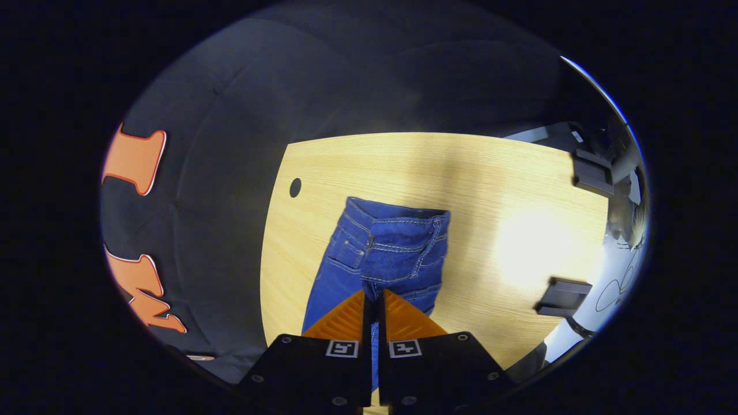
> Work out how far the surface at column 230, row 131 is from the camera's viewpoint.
about 32 centimetres
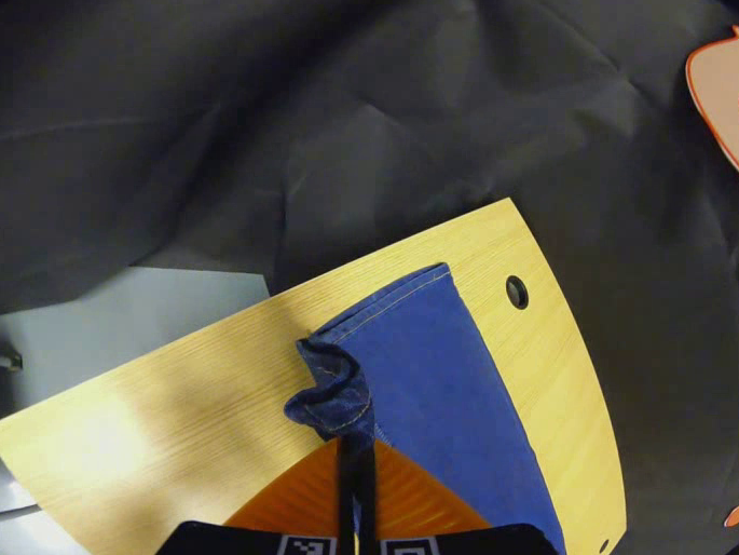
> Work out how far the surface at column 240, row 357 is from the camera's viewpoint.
about 26 centimetres
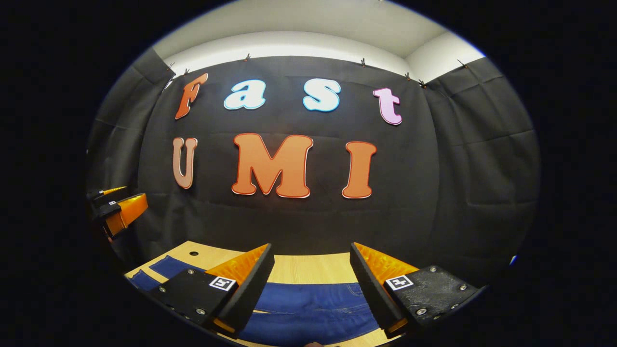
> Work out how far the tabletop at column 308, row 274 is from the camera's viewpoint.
about 52 centimetres
